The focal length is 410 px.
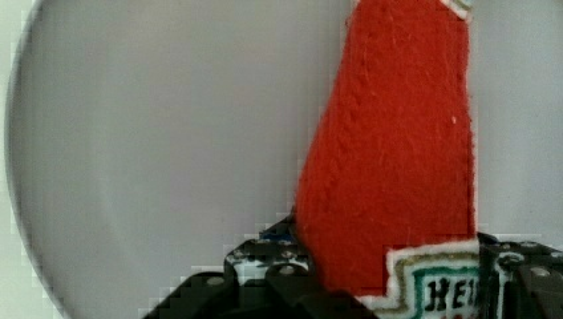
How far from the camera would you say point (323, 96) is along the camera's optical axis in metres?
0.166

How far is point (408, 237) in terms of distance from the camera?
132 mm

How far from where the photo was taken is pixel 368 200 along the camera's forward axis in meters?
0.135

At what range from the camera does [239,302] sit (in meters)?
0.103

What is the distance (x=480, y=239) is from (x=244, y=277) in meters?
0.080

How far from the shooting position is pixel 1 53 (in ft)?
0.508

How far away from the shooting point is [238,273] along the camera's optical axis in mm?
114

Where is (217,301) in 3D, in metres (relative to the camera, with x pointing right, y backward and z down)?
(-0.016, -0.095, 0.034)

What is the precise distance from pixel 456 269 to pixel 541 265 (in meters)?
0.025

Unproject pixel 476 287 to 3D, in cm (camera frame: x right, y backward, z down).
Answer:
(6.0, -13.0, 4.2)

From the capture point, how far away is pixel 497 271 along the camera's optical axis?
11.9 centimetres

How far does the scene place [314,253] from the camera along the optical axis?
135 mm

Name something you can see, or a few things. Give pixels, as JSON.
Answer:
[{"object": "ketchup", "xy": [392, 145]}, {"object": "plate", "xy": [166, 133]}]
